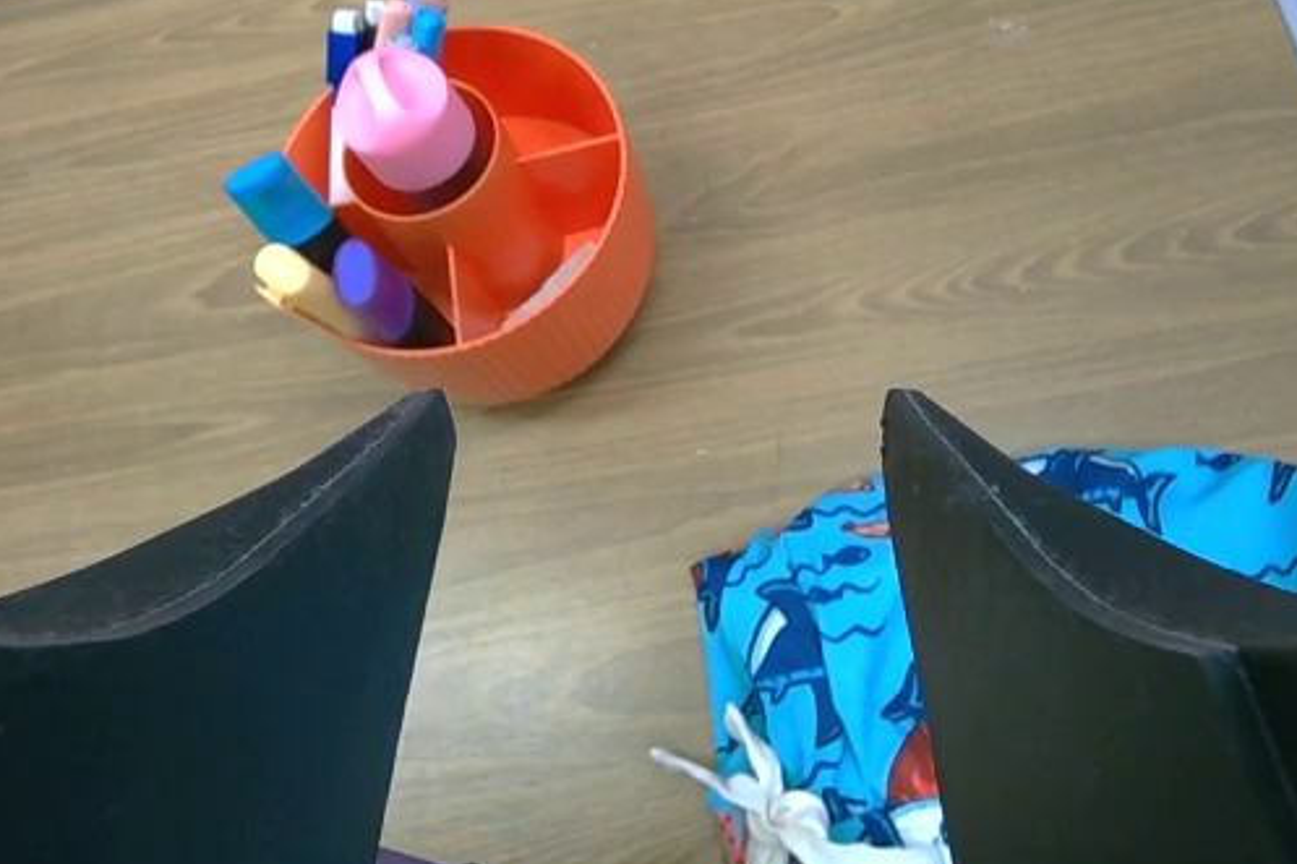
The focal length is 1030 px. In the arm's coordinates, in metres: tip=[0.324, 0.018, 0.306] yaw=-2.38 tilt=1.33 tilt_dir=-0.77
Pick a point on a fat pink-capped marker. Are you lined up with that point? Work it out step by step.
Fat pink-capped marker: pixel (411, 126)
Where the gripper would land, going straight down: (797, 633)
Offset right in the picture ~ -0.116 m
Offset up in the picture ~ 0.154 m
Picture right, in the arm's axes = (cos(yaw), sin(yaw)) = (cos(-2.38), sin(-2.38)) = (-0.724, -0.690)
Picture up, in the arm's axes = (-sin(yaw), cos(yaw)) = (0.690, -0.724)
Move = offset right * picture right + offset up * picture up = -0.116 * (-0.724, -0.690) + 0.154 * (0.690, -0.724) = (0.190, -0.031) m
New position = tip + move = (0.324, 0.018) + (0.190, -0.031) = (0.514, -0.013) m
Length of the move = sqrt(0.190**2 + (-0.031)**2) = 0.193 m
Lined up (within 0.02 m)? 0.193 >= 0.02, so no
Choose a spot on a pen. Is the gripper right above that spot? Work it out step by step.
Pen: pixel (270, 191)
Where the gripper would land, going straight down: (797, 633)
Offset right in the picture ~ -0.185 m
Offset up in the picture ~ 0.151 m
Picture right, in the arm's axes = (cos(yaw), sin(yaw)) = (cos(-2.38), sin(-2.38)) = (-0.724, -0.690)
Picture up, in the arm's axes = (-sin(yaw), cos(yaw)) = (0.690, -0.724)
Move = offset right * picture right + offset up * picture up = -0.185 * (-0.724, -0.690) + 0.151 * (0.690, -0.724) = (0.238, 0.018) m
New position = tip + move = (0.324, 0.018) + (0.238, 0.018) = (0.562, 0.036) m
Length of the move = sqrt(0.238**2 + 0.018**2) = 0.239 m
Lined up (within 0.02 m)? 0.239 >= 0.02, so no
